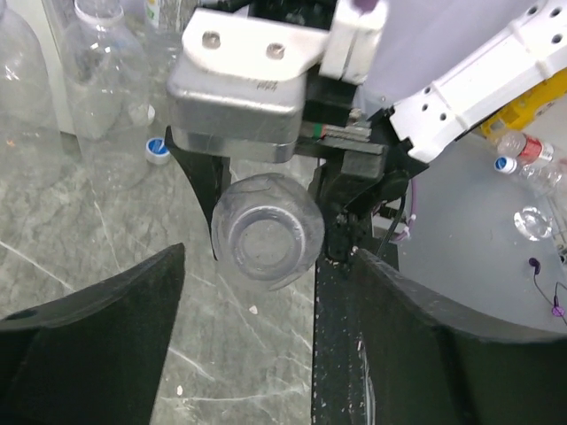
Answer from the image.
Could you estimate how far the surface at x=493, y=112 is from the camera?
33.6 centimeters.

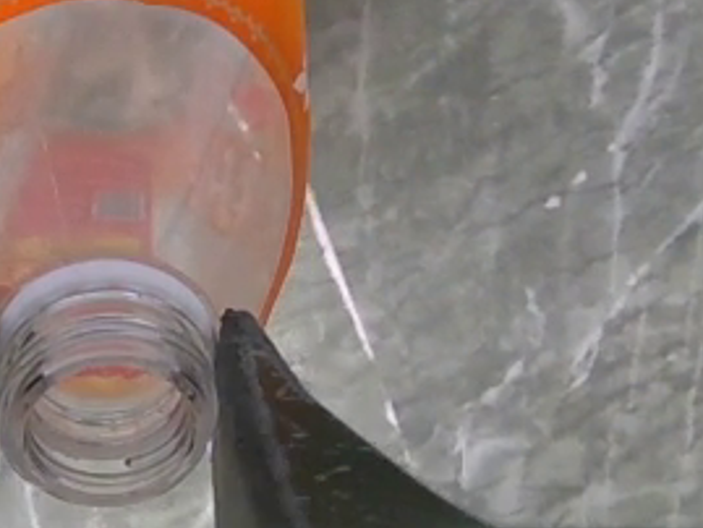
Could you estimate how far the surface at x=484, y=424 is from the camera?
34.8 centimeters.

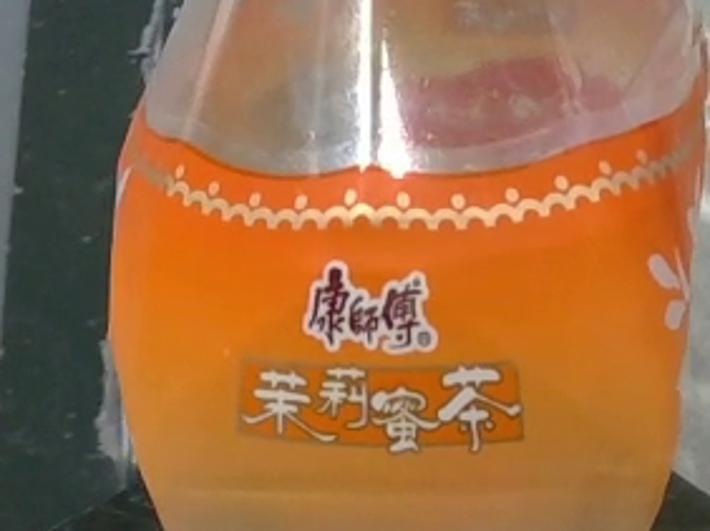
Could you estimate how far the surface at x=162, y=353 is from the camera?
8.7 centimeters.

